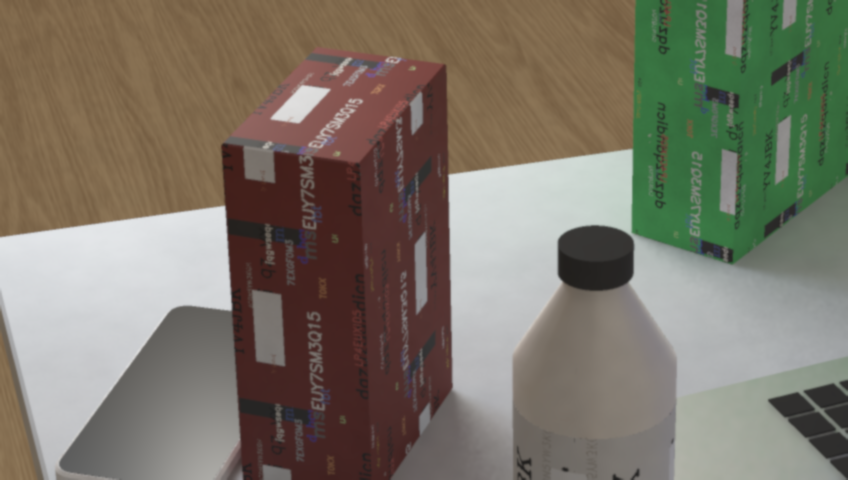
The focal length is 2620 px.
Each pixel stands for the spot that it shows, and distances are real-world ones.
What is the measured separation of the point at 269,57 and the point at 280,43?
0.146ft

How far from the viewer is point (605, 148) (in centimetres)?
307.5

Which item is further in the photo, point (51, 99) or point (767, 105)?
point (51, 99)

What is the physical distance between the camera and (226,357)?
1272 millimetres

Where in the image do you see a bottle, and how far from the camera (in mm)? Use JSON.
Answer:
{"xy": [594, 373], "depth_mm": 1018}

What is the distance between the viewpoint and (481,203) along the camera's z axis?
1.427m

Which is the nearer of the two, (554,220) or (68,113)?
(554,220)

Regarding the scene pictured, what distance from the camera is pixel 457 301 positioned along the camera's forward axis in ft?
4.370

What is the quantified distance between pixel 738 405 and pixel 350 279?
21.1cm

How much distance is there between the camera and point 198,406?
123.3 cm

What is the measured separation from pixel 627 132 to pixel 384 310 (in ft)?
6.526

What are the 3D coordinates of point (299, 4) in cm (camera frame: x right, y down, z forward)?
(-16.5, -31.2, 347.4)

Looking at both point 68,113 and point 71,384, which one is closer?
point 71,384

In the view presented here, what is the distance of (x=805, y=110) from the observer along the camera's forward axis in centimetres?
137.8

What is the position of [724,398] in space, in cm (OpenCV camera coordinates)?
(14.0, 7.4, 122.2)

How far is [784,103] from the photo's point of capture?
4.449 feet

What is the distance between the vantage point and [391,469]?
1.187 metres

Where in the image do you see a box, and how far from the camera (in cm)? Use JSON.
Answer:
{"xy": [340, 266], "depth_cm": 111.7}

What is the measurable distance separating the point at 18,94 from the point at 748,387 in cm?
213.2
